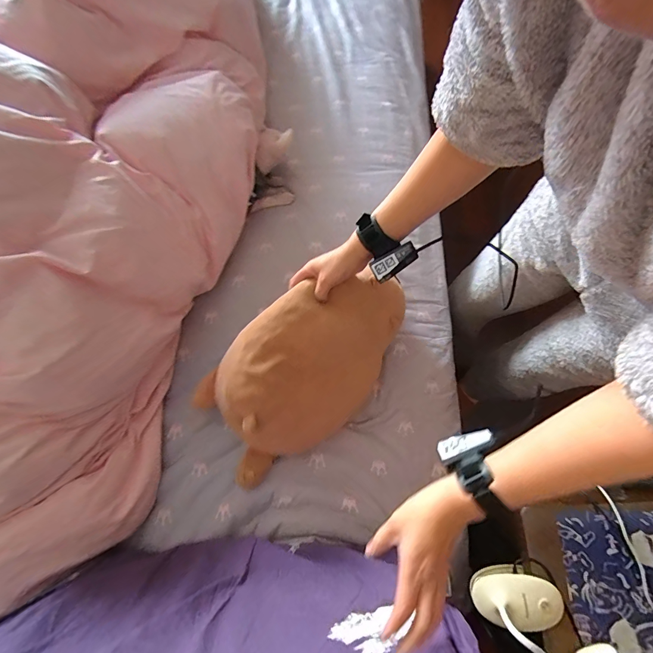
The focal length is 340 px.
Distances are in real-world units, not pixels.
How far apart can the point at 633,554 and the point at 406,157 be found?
0.86 m

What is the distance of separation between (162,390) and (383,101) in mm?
860

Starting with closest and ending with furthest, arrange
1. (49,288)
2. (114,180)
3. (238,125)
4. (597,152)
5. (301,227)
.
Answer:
1. (597,152)
2. (49,288)
3. (114,180)
4. (238,125)
5. (301,227)

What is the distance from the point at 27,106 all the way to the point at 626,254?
796mm

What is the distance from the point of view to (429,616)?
0.35 meters

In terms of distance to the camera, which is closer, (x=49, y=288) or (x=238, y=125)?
(x=49, y=288)

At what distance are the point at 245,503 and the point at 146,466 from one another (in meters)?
0.20

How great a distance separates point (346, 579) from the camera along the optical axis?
53.4 cm

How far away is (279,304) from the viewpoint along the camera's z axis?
55.3 centimetres

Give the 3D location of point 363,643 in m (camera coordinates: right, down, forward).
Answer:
(0.045, 0.392, 0.426)

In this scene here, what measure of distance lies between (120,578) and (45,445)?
234 mm

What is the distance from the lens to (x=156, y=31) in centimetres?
67.7

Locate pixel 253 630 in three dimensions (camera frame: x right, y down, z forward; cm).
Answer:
(-9.4, 38.9, 44.2)

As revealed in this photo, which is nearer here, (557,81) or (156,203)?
(557,81)

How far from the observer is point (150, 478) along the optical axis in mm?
642

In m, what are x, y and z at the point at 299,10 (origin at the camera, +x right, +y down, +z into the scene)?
(-0.073, -0.847, 0.923)

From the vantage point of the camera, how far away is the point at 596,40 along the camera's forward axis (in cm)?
19.8

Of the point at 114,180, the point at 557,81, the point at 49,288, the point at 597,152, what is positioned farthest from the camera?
the point at 114,180

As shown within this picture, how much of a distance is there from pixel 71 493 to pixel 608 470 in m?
0.72

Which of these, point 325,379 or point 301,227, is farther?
point 301,227

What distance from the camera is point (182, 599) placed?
482 millimetres

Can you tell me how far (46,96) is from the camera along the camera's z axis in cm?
55.1

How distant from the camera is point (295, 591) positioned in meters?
0.51
